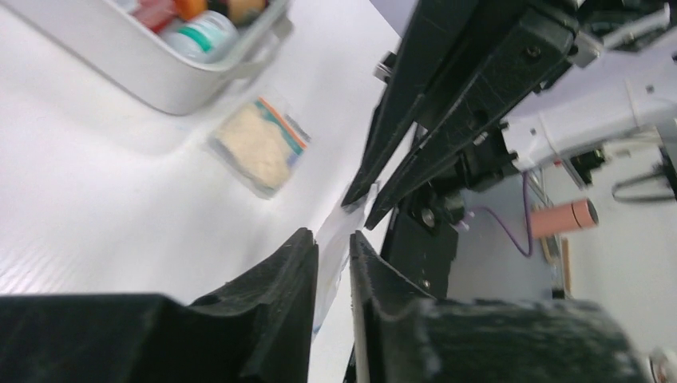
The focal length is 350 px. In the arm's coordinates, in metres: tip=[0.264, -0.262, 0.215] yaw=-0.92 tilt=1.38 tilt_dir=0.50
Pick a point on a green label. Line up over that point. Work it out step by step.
Green label: pixel (187, 31)
Where the gripper would land: (188, 292)
Gap right in the image ~ -0.061 m
Gap up in the image ~ 0.219 m
Image right, in the arm's axes = (cos(yaw), sin(yaw)) = (cos(-0.92), sin(-0.92)) = (0.606, -0.796)
Image up, in the arm's axes = (-sin(yaw), cos(yaw)) = (0.796, 0.606)
Move = gap right * image right + gap up * image up = -0.061 * (0.606, -0.796) + 0.219 * (0.796, 0.606) = (0.137, 0.181) m
New position = tip + move = (0.264, -0.262) + (0.137, 0.181) = (0.401, -0.081) m
Length of the move = sqrt(0.137**2 + 0.181**2) = 0.227 m
Lined up before moving (within 0.02 m)? 0.227 >= 0.02, so no
